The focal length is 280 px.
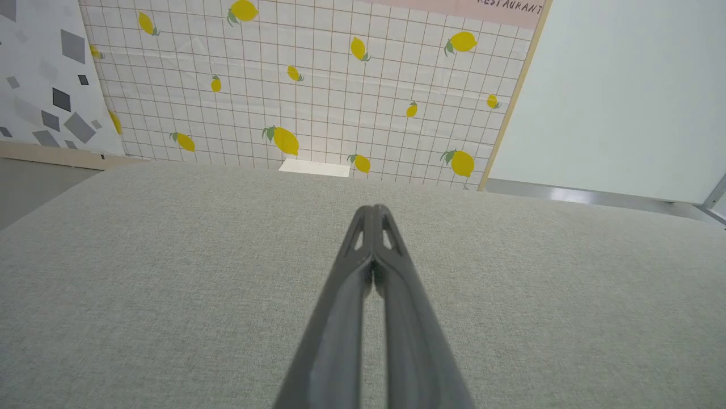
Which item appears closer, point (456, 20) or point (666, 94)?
point (456, 20)

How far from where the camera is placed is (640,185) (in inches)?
45.55

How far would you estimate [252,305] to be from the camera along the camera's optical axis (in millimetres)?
223

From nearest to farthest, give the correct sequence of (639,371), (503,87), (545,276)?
(639,371), (545,276), (503,87)

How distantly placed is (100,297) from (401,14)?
0.831m

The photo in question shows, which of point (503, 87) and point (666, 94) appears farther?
point (666, 94)

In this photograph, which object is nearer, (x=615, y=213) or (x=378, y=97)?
(x=615, y=213)

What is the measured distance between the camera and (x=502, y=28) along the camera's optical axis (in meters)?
0.744

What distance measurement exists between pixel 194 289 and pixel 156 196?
0.184 metres

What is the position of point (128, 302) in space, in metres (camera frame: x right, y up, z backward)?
(-0.183, -0.086, -0.215)

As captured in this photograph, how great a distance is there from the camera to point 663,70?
36.19 inches

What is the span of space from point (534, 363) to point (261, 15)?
2.983ft

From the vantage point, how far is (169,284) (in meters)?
0.233

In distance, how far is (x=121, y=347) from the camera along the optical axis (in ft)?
0.609

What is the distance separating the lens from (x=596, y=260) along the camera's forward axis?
0.314 meters

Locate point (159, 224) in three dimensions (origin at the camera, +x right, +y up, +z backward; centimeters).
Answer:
(-21.6, -3.3, -29.8)

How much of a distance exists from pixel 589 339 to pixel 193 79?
1.043 m

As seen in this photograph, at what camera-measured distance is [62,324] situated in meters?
0.194

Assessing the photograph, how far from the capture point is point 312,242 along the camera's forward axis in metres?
0.292

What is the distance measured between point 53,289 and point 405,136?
845 mm

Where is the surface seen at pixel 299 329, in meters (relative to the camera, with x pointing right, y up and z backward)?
(-0.045, -0.102, -0.210)

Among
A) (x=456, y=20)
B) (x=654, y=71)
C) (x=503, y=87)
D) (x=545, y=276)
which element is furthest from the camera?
(x=654, y=71)

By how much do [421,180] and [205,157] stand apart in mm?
754
